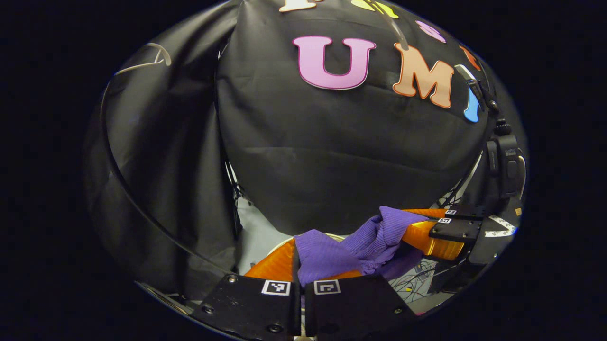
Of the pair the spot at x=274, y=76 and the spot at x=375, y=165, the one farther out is the spot at x=375, y=165.
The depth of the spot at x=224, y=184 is 66.3 centimetres.
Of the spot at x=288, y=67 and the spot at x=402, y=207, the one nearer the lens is the spot at x=288, y=67.
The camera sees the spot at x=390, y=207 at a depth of 72.5 centimetres.
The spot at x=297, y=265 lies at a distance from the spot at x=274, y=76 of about 61.0 centimetres.
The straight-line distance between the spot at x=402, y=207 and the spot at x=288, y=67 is 95.8 centimetres.
